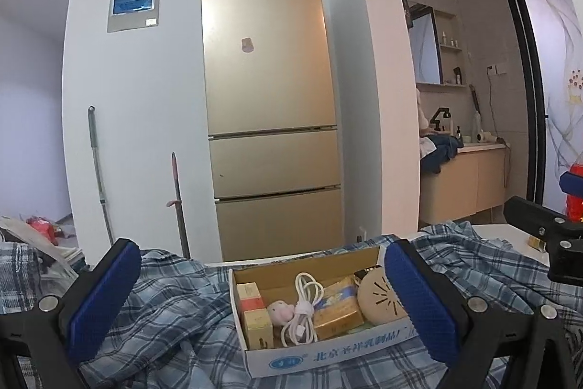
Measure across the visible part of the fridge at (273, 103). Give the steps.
True size ≈ 50.9 cm
Endpoints: (207, 109), (334, 98)
Size in pixels = √((334 − 207)² + (109 − 98)²) = 127 px
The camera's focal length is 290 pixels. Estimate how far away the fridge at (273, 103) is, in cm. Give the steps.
Distance from the camera = focal length × true size / size in pixels = 290 × 50.9 / 127 = 116.2 cm
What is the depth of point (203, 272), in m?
0.463
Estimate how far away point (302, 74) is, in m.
1.139
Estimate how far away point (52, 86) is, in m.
2.928
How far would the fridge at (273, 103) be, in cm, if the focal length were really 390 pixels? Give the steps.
Distance from the camera = focal length × true size / size in pixels = 390 × 50.9 / 127 = 156.3 cm
